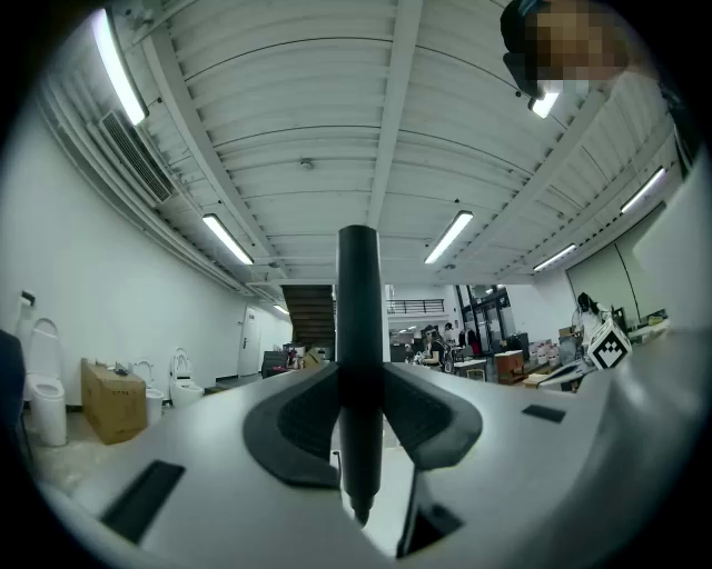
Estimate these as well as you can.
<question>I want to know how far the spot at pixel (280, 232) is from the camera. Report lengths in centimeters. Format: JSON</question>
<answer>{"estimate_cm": 235.9}</answer>
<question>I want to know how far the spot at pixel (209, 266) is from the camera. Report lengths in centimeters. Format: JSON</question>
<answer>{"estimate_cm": 242.6}</answer>
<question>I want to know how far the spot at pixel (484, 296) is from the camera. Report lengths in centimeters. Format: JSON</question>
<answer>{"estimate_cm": 604.8}</answer>
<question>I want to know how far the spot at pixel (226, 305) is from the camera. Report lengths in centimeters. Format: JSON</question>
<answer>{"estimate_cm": 341.9}</answer>
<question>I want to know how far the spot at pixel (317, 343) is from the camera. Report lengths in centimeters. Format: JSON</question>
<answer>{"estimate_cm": 404.7}</answer>
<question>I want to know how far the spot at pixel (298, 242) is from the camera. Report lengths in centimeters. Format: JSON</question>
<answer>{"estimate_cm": 261.9}</answer>
